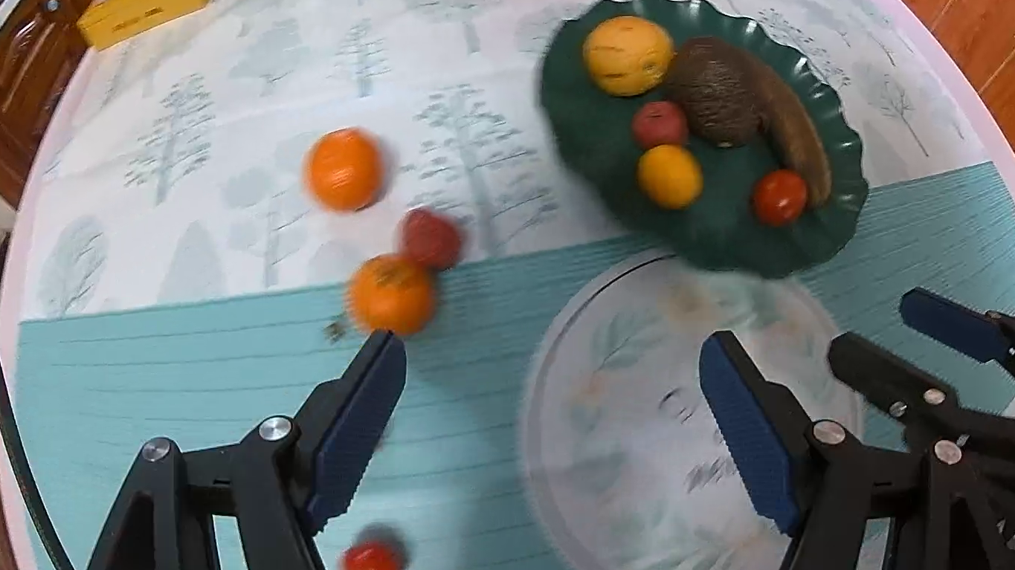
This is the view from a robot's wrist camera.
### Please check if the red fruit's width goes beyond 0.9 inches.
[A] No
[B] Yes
[B]

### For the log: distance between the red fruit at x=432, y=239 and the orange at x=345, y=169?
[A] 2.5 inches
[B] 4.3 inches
[A]

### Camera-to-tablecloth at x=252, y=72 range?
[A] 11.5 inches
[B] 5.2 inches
[A]

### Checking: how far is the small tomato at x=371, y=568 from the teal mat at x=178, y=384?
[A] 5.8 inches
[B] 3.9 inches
[A]

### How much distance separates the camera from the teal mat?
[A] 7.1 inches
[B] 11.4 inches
[A]

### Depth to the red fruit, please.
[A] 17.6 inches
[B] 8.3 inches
[B]

